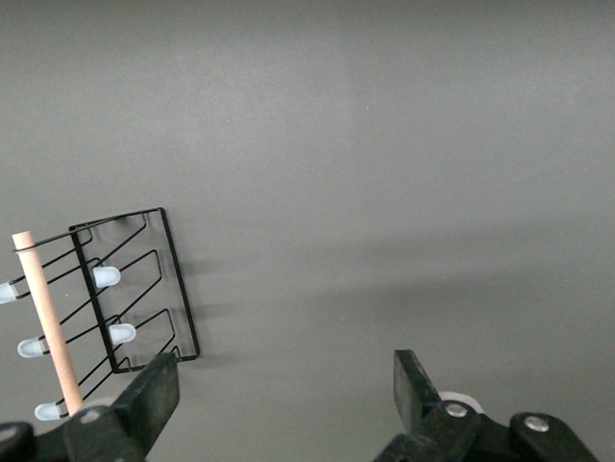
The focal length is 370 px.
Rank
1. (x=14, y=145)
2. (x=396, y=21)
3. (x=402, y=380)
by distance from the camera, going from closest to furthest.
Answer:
(x=402, y=380) < (x=396, y=21) < (x=14, y=145)

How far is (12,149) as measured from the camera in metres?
0.495

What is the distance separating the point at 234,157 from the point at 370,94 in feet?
0.640

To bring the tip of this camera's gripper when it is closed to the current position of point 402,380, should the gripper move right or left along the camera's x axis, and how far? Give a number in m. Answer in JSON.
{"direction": "right", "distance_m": 0.044}

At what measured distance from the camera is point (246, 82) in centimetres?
47.8

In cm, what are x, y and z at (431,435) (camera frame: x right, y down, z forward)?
(3.1, 5.1, 9.4)

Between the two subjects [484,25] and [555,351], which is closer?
[484,25]

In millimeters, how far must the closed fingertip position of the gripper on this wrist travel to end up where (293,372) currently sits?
415

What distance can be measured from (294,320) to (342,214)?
16.9 cm

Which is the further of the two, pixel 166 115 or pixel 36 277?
pixel 166 115

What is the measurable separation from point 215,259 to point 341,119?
0.256m

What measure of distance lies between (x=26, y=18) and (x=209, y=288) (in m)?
0.412

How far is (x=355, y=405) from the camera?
0.565 m

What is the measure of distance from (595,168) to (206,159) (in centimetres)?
52.3

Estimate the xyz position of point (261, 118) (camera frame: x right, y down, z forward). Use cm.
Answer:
(-6.4, -15.2, 48.7)

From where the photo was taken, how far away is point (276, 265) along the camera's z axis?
52.4cm

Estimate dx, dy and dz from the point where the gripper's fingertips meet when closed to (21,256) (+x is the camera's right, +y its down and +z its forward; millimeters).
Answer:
(-260, -42, 181)

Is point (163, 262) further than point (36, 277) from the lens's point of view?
Yes

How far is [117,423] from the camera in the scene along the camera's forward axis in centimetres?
10.4

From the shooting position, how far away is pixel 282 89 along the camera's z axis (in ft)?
1.574

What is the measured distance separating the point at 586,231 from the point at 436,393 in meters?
0.527

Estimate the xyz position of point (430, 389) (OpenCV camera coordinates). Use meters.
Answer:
(0.038, 0.049, 0.119)

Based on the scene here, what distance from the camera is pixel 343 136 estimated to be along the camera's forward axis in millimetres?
490

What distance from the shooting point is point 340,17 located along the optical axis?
464 mm

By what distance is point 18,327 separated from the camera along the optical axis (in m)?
0.546

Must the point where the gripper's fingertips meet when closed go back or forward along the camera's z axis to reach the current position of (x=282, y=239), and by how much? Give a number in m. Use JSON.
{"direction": "forward", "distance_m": 0.352}

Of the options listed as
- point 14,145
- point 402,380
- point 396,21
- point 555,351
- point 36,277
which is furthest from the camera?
point 555,351
